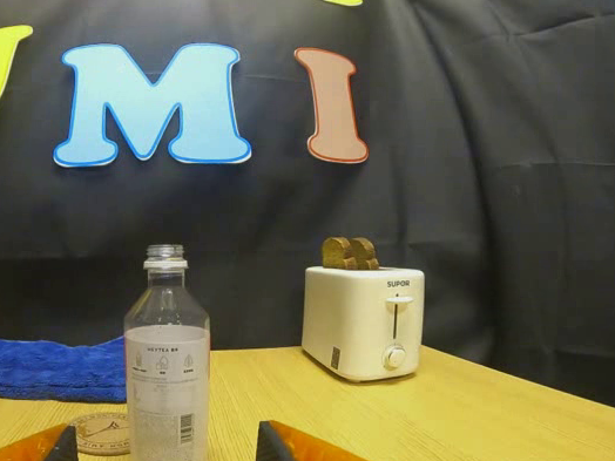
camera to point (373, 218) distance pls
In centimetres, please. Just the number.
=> 72
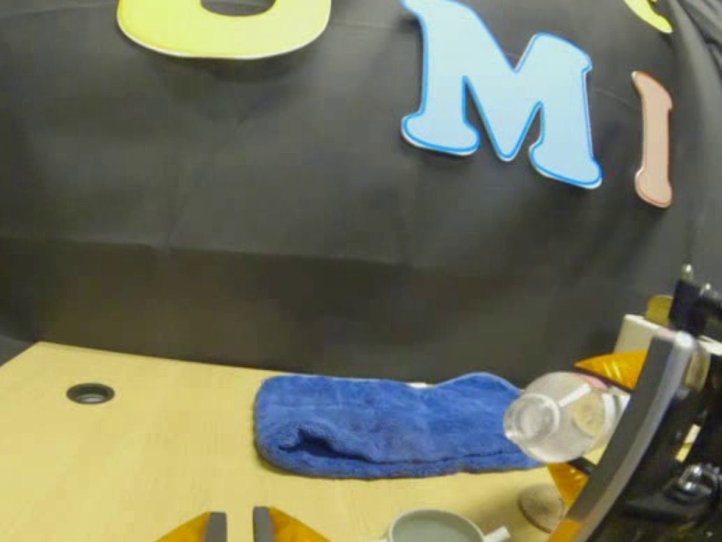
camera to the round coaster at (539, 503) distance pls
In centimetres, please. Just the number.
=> 36
